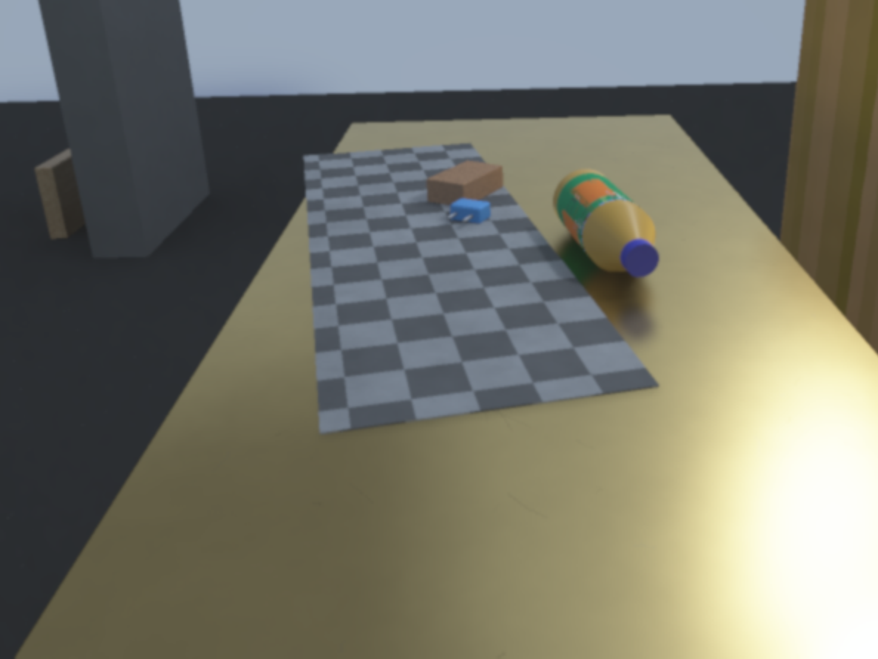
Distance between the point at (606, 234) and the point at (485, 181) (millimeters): 271
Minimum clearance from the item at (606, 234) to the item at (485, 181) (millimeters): 121
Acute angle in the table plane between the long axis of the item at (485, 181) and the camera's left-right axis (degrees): 56
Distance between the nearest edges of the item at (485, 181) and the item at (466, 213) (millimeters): 18
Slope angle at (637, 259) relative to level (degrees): 90
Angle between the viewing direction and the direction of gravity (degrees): 64
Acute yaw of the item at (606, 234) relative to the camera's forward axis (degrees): 7
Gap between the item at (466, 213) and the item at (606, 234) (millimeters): 77
